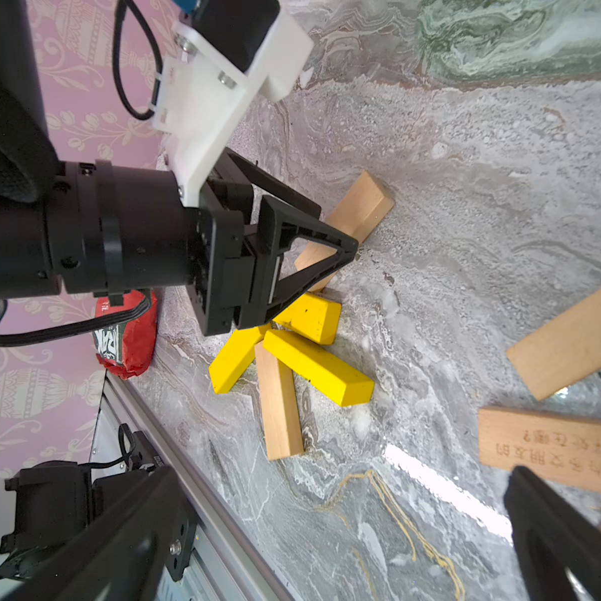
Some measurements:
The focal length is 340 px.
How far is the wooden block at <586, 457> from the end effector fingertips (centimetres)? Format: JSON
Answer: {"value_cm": 10.8}
